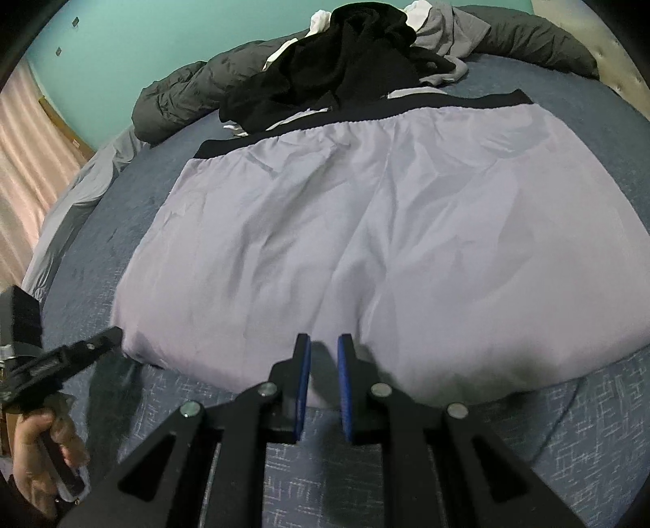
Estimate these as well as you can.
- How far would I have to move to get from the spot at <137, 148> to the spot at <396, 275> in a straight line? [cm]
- Somewhere around 137.9 centimeters.
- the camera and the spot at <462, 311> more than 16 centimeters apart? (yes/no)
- No.
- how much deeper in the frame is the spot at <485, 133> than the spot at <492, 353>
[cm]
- Around 6.2 centimeters deeper.
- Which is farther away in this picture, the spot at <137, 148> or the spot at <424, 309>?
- The spot at <137, 148> is further.
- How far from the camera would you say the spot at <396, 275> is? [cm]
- About 12.0 centimeters from the camera.
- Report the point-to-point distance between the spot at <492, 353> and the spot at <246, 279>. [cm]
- Around 13.1 centimeters, point to point.
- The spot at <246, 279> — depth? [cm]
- Estimated at 13.4 centimeters.
